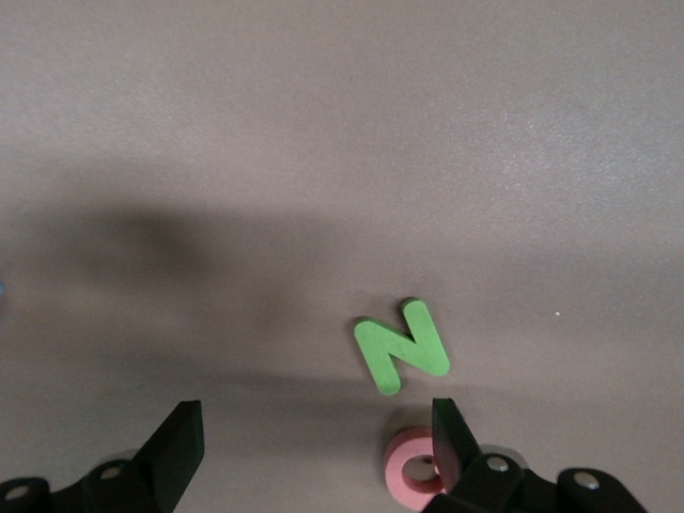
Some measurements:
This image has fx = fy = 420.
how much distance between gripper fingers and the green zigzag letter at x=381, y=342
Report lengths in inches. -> My estimate: 1.4 inches.
